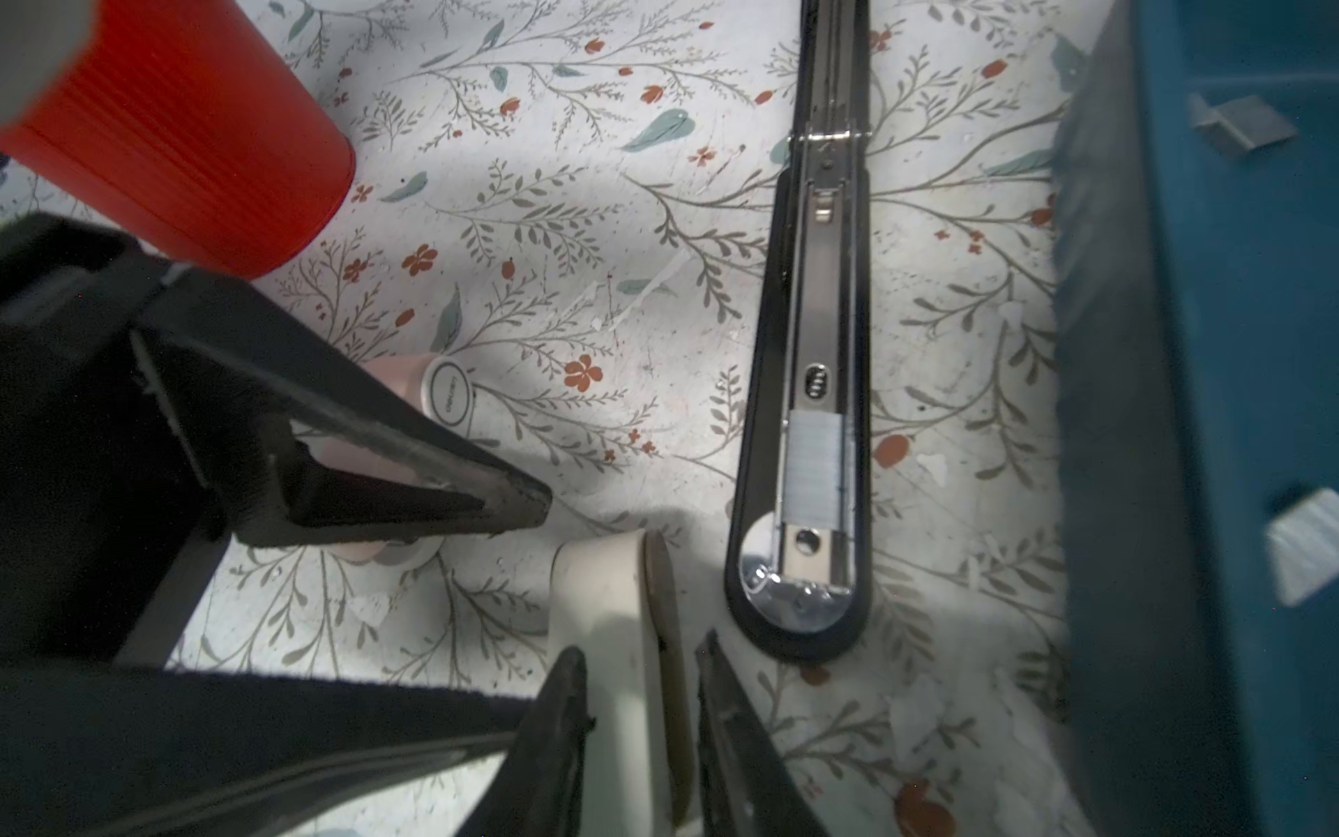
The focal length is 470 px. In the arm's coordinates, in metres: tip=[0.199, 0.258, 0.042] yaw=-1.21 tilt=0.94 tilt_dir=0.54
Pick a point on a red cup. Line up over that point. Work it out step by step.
Red cup: at (178, 129)
Where the gripper would land: (642, 675)
Offset right in the image ≈ -0.184 m
Offset up in the image ≈ 0.184 m
Image right, in the arm's axes = (cos(yaw), sin(yaw)) = (cos(-1.21), sin(-1.21)) = (0.353, -0.936)
Image up, in the arm's axes = (-sin(yaw), cos(yaw)) = (0.936, 0.353)
Move = offset right × image right + offset up × image up = -0.184 × (0.353, -0.936) + 0.184 × (0.936, 0.353) = (0.107, 0.237) m
Target = tip + move = (0.199, 0.258) + (0.107, 0.237) = (0.306, 0.495) m
Distance to move = √(0.107² + 0.237²) = 0.260 m
Lined up before moving (within 0.02 m)? 0.260 ≥ 0.02, so no
